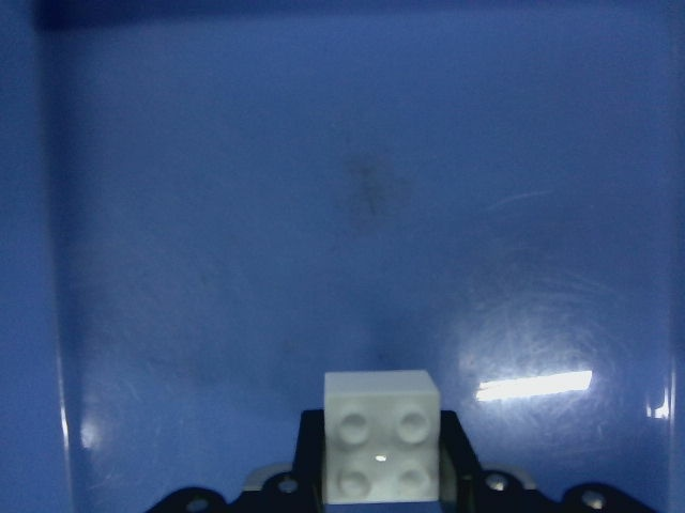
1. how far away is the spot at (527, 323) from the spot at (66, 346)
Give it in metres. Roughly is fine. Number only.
0.16
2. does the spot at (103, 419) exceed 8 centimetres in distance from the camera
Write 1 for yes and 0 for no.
1
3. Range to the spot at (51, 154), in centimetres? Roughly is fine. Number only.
17
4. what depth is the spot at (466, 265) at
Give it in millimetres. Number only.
174
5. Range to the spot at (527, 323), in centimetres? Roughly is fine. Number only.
18
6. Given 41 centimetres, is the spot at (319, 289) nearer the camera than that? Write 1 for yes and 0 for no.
1
